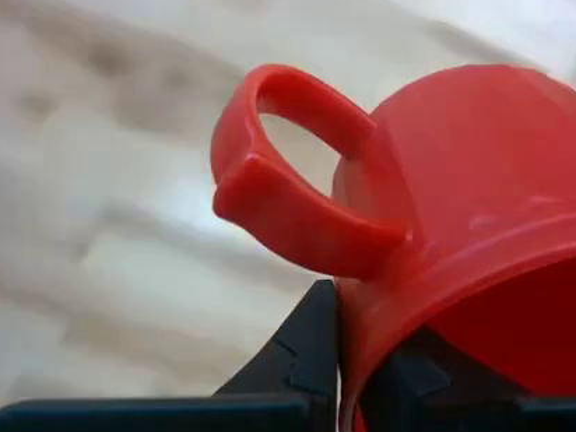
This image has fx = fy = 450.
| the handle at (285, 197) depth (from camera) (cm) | 7.7 |
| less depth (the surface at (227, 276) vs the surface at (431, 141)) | surface at (431, 141) |
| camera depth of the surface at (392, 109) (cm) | 11.9 |
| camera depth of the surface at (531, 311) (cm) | 12.7 |
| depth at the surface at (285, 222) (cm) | 7.9 |
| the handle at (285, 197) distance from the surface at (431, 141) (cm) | 4.3 |
